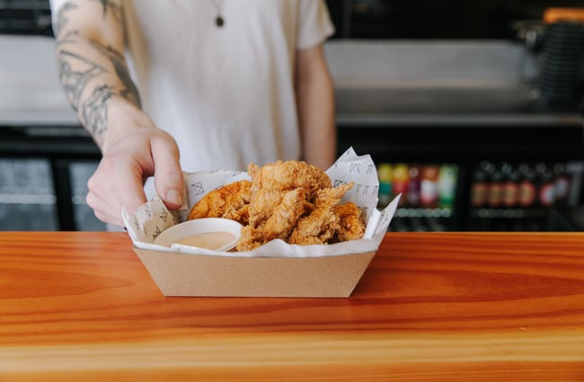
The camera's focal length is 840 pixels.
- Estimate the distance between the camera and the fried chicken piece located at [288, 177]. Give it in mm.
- ~703 mm
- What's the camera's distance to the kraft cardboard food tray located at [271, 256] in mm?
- ~648 mm
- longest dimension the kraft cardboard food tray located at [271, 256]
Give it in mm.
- ~194 mm
